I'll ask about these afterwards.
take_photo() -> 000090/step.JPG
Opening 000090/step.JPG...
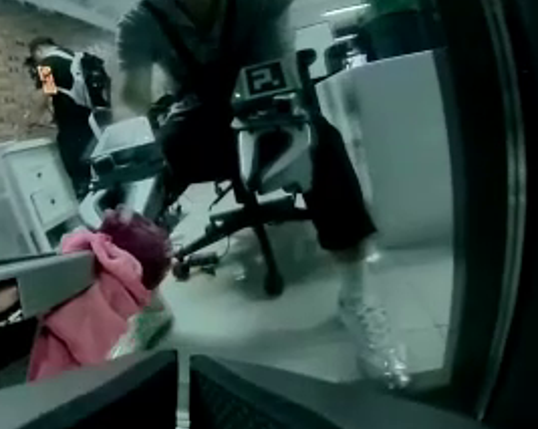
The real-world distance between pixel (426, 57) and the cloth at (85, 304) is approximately 97.1 cm.
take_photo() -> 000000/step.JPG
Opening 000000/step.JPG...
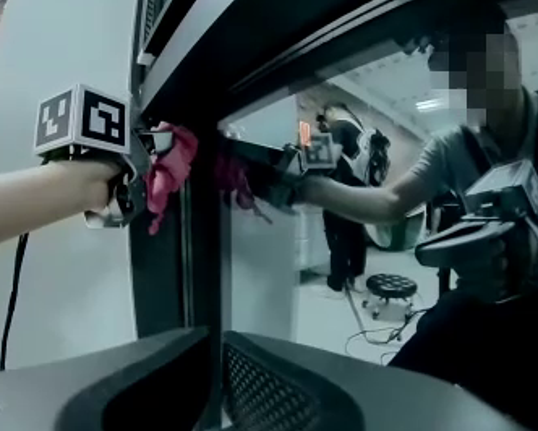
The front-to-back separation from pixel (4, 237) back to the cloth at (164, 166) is 19.7 cm.
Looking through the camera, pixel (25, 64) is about 25.5 cm away.
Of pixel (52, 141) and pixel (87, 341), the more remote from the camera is pixel (87, 341).
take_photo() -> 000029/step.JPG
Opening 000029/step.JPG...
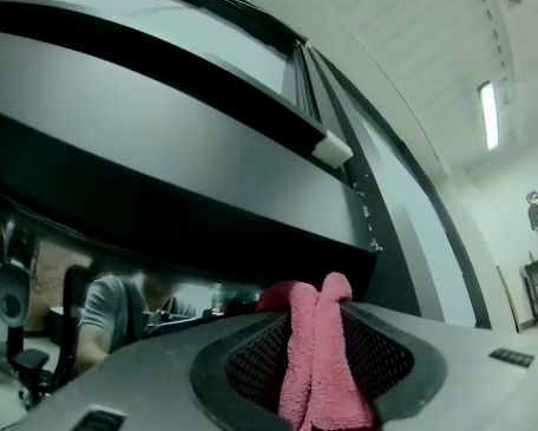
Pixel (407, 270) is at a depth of 9.6 cm.
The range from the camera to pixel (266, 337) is 8.0 cm.
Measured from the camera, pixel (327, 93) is 25.9 cm away.
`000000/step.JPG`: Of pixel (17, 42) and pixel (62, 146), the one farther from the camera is pixel (17, 42).
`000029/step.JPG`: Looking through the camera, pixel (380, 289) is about 11.0 cm away.
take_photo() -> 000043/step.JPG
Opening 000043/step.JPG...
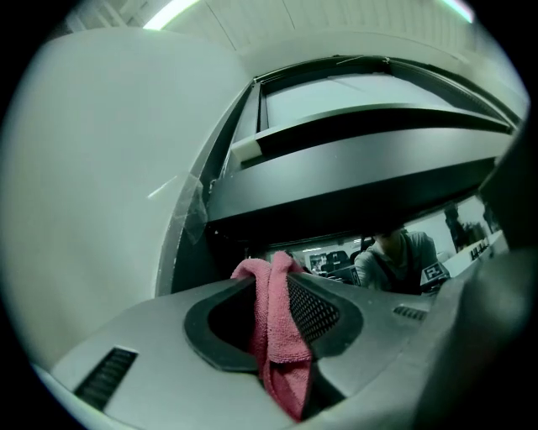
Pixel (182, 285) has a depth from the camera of 8.5 cm.
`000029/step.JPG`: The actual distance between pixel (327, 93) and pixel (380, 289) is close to 30.6 cm.
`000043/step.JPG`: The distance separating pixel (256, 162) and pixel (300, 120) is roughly 7.3 cm.
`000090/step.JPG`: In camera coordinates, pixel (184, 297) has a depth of 92.6 cm.
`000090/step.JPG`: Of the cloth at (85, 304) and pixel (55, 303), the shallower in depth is pixel (55, 303).
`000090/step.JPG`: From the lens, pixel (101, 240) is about 21.3 cm away.
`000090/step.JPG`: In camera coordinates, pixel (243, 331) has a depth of 74.2 cm.
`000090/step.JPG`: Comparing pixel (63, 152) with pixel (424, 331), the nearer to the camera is pixel (424, 331).
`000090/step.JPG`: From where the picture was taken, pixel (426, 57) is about 79.0 cm away.
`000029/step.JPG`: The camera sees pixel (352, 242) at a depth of 11.0 cm.
